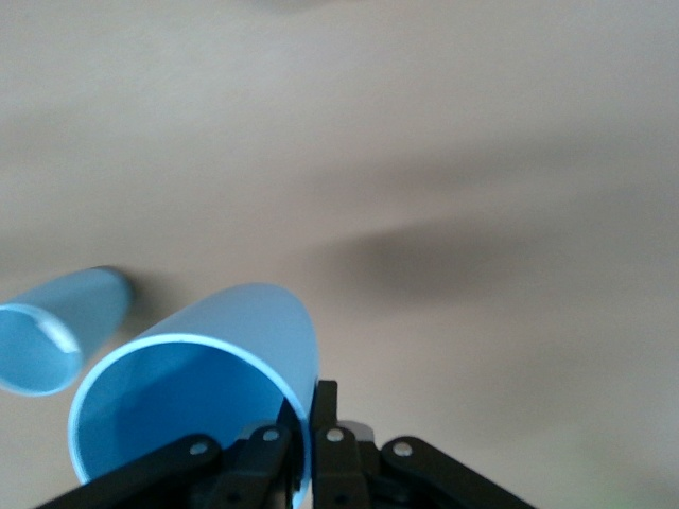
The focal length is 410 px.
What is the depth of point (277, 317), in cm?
17.9
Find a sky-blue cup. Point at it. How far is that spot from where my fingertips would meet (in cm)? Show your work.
Where the fingertips would meet: pixel (315, 405), depth: about 16.4 cm
Sky-blue cup: pixel (213, 370), depth: about 20.9 cm
Forward = object depth - fingertip depth = 20.9 - 16.4 = 4.5 cm
Right of the fingertips: about -5.5 cm
Down from the fingertips: about -0.1 cm
Distance = sqrt(forward^2 + right^2 + down^2) = sqrt(4.5^2 + (-5.5)^2 + (-0.1)^2) = 7.1 cm
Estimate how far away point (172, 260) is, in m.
0.386
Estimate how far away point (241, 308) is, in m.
0.171
